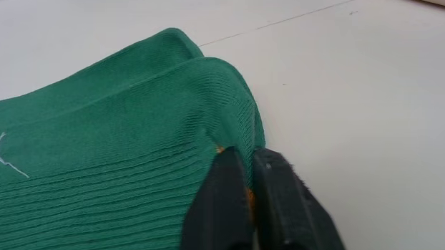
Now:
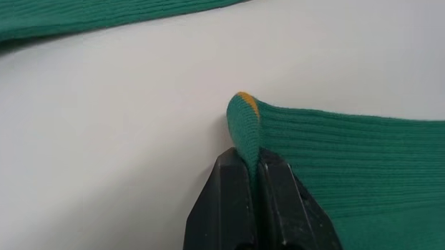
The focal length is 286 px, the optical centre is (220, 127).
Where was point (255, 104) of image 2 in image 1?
moved
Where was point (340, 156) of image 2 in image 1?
out of view
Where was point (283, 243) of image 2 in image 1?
on the gripper
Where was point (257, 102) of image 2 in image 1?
moved
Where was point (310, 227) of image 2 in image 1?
on the gripper
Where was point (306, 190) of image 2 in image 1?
on the gripper
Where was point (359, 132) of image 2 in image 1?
out of view
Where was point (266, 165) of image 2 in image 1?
on the gripper
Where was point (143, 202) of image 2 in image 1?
out of view
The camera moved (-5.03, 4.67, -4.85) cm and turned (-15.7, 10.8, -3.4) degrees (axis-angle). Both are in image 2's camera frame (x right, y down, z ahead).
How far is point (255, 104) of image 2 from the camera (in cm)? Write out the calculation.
Match in image 1: it moved, so can't triangulate
Depth ≈ 9.6 cm
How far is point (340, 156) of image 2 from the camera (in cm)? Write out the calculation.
Match in image 1: out of view, so can't triangulate
Depth ≈ 11.0 cm
